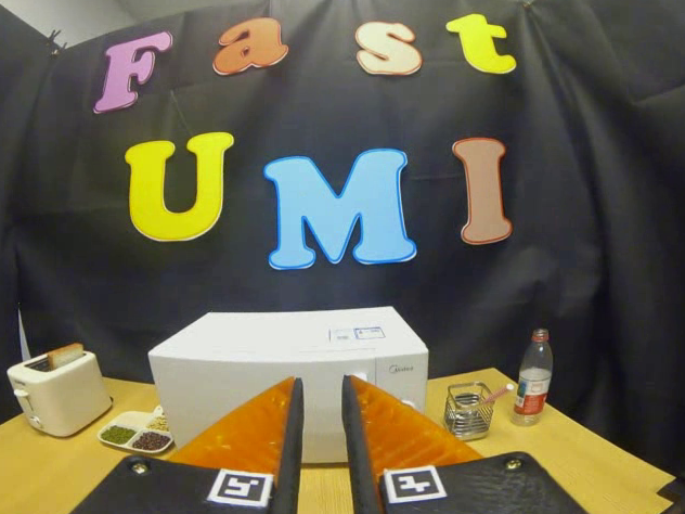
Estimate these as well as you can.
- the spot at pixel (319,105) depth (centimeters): 80
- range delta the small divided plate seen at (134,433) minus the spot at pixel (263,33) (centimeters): -29
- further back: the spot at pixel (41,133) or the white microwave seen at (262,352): spot at pixel (41,133)
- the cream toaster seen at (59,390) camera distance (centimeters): 44
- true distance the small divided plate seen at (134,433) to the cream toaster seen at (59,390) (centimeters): 17
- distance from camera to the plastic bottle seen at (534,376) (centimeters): 50
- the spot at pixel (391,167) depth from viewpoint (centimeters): 79
